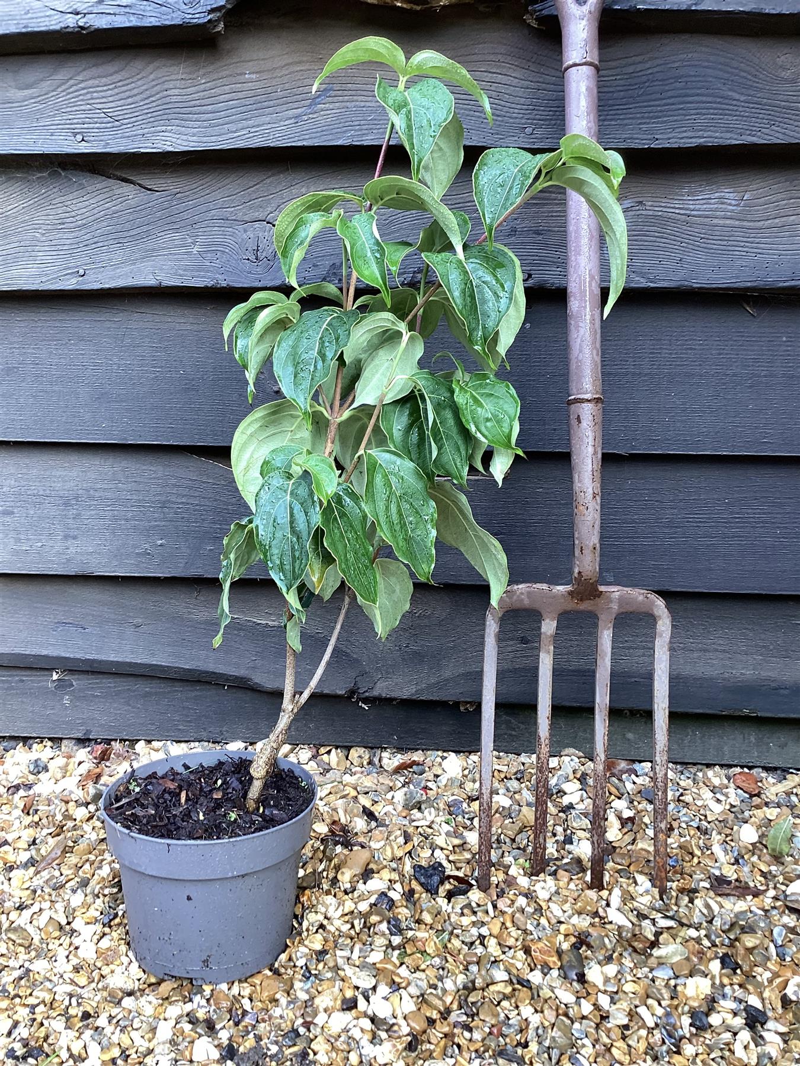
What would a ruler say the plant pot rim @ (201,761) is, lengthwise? 22.8 centimeters.
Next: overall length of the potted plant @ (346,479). 82.3 centimeters.
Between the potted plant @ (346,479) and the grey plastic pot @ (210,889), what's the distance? 40.5 centimeters.
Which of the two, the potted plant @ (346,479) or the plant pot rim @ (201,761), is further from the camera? The plant pot rim.
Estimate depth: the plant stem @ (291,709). 91.0 centimeters.
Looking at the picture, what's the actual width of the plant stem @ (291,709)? 1.6 centimeters.
